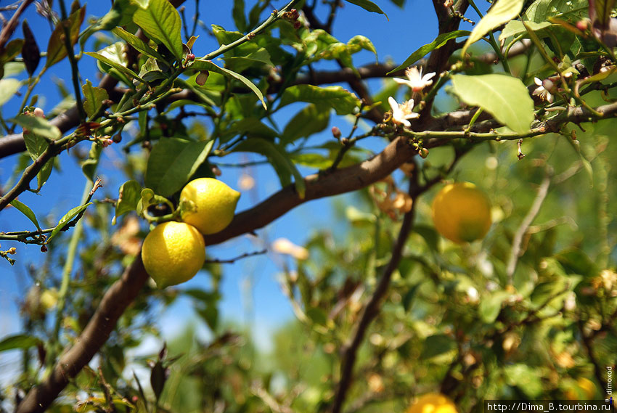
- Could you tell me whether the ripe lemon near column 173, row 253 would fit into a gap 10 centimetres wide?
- Yes.
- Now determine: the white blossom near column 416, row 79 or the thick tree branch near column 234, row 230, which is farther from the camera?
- The thick tree branch.
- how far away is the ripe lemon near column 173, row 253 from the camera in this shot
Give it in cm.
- 49.3 centimetres.
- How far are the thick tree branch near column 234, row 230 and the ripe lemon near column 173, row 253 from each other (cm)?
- 10.6 centimetres.
